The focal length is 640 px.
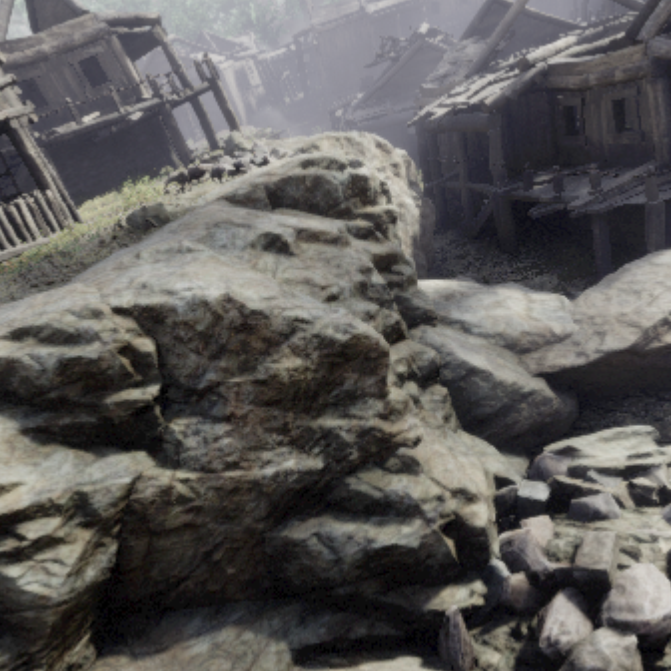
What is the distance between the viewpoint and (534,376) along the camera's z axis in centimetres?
1322

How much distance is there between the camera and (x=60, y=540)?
6.98 meters

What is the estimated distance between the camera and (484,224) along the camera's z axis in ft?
80.8

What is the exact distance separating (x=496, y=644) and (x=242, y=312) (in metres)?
5.82

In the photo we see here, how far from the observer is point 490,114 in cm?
2230

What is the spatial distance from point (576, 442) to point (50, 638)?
9275 mm

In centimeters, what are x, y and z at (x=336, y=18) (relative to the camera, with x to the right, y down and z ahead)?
(6, -2872, 6408)

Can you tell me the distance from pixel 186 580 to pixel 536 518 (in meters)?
5.54

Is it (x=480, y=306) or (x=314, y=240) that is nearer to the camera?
(x=314, y=240)

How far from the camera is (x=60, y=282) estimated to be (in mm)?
11481

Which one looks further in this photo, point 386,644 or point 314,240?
point 314,240

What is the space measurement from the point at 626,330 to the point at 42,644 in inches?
466

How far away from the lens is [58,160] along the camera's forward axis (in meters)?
24.2

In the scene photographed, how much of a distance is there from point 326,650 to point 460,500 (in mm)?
2914

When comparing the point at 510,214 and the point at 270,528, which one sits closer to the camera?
the point at 270,528

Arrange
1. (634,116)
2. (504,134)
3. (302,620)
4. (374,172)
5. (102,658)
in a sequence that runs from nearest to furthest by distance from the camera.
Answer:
(102,658)
(302,620)
(374,172)
(634,116)
(504,134)

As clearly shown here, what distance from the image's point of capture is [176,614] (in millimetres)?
8434

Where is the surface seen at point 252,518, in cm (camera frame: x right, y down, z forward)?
(-114, 254, 852)

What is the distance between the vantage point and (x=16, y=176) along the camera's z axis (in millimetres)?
21455

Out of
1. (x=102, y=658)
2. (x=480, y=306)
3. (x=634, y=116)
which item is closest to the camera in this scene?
(x=102, y=658)

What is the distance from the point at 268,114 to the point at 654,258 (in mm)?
53843

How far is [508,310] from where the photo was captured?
15160 mm

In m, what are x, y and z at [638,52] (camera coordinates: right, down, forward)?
(8.16, -7.45, 18.62)
